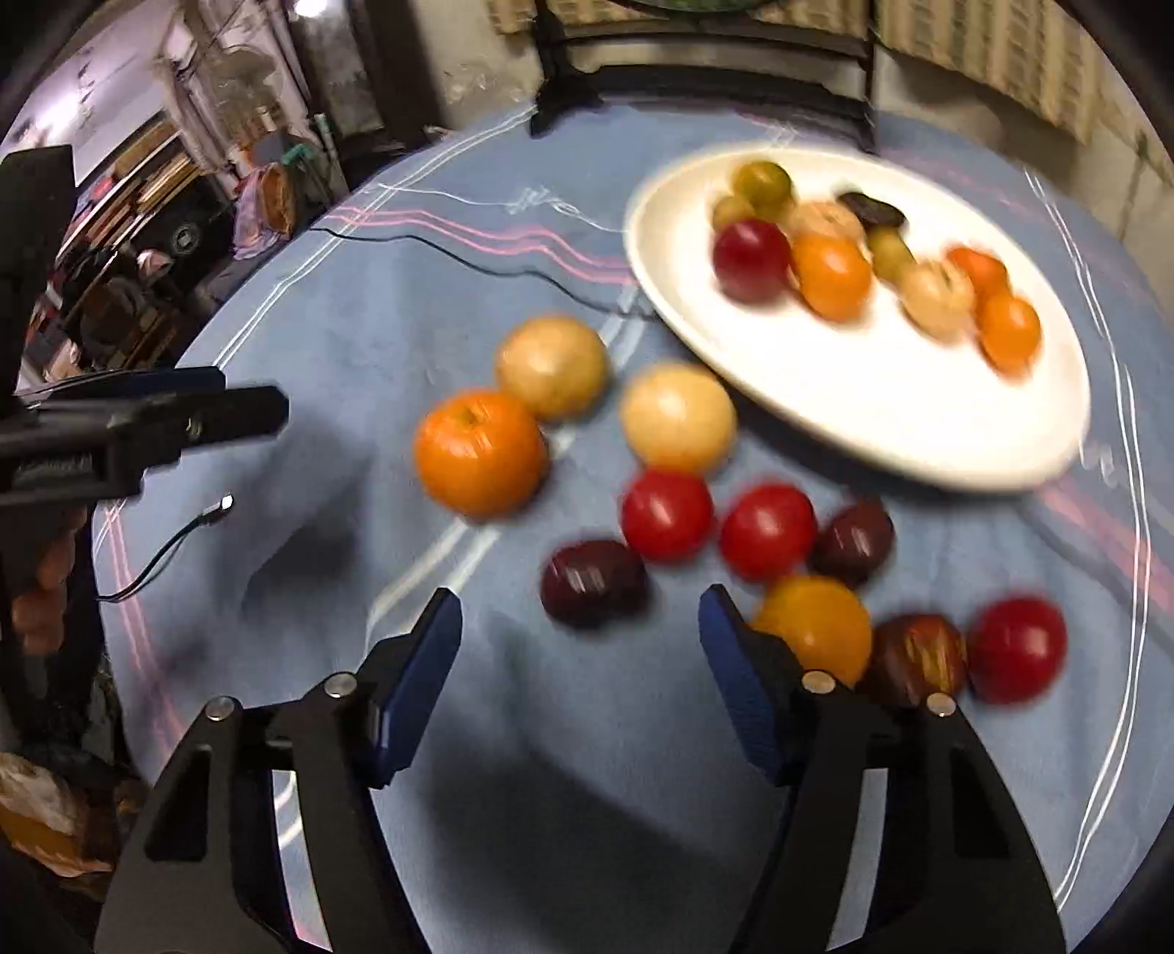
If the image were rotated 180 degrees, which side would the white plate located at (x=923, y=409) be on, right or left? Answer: Left.
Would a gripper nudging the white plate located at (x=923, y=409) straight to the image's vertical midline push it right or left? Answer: Left.
